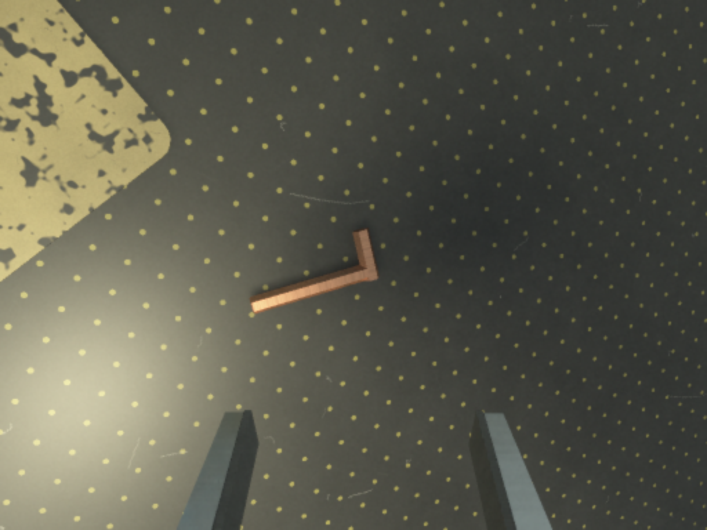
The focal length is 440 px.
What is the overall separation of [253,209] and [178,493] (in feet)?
0.508

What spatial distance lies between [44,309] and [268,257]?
4.09 inches

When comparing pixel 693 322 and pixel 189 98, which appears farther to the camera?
pixel 693 322

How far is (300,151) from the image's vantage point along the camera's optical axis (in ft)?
0.732

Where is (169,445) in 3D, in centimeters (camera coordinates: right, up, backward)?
(-9.5, -9.3, -22.6)

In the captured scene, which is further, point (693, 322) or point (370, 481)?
point (693, 322)

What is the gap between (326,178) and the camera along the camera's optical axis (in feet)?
0.752

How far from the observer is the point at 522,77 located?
0.830 ft

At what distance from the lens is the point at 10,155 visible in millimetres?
188

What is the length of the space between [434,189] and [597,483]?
25.1 cm

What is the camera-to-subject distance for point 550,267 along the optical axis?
0.278m

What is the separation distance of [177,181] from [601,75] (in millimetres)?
254

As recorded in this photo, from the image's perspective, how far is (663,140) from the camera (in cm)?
28.9

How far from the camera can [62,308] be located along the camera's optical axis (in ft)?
0.666

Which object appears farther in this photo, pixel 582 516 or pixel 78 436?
pixel 582 516

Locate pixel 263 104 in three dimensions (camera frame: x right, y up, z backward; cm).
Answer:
(-4.4, 7.9, -21.5)

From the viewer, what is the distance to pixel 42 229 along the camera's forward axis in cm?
19.5
